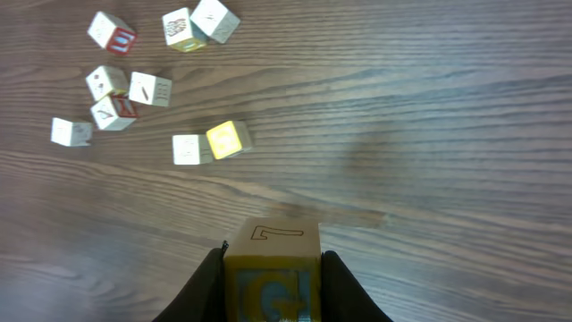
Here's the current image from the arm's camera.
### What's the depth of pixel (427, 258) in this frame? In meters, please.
Estimated at 0.259 m.

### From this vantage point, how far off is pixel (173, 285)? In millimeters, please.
Maybe 354 mm.

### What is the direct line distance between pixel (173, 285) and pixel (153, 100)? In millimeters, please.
~223 mm

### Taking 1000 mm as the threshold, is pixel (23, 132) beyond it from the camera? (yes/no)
No.

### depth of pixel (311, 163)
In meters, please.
About 0.286 m from the camera.

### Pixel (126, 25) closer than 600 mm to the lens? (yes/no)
Yes.

